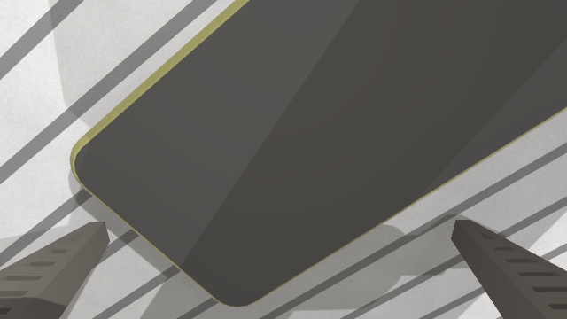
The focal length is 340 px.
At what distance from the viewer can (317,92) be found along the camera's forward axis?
0.080 metres

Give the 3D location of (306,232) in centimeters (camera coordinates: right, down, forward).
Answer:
(0.6, 2.1, 9.6)

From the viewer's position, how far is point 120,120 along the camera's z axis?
81 millimetres

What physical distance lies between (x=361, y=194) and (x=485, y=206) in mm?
44

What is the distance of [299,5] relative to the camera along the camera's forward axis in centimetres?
7.3

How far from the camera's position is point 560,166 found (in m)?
0.100

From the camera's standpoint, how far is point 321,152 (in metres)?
0.087

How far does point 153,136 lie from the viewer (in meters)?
0.083

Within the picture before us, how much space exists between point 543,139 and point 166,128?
4.11 inches

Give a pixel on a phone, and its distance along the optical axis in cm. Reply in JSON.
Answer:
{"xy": [317, 127], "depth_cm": 8.4}

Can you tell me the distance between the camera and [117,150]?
3.32 inches

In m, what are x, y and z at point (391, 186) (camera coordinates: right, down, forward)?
(0.029, 0.007, 0.091)

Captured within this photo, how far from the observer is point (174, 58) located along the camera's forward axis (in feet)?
0.253
